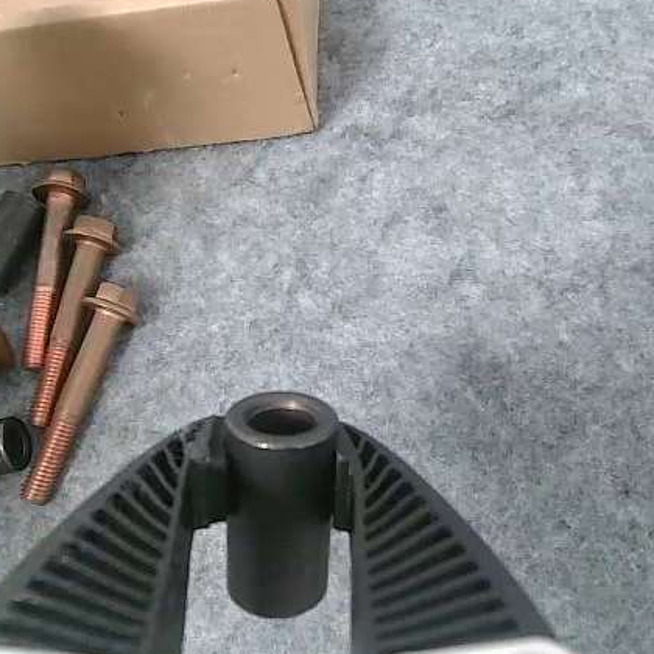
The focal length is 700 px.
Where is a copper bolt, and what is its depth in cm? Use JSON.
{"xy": [112, 305], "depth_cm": 23.1}
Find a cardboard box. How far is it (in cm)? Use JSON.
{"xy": [81, 53], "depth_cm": 22.4}
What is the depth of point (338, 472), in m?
0.12
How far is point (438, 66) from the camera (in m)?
0.27
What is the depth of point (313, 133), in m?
0.26
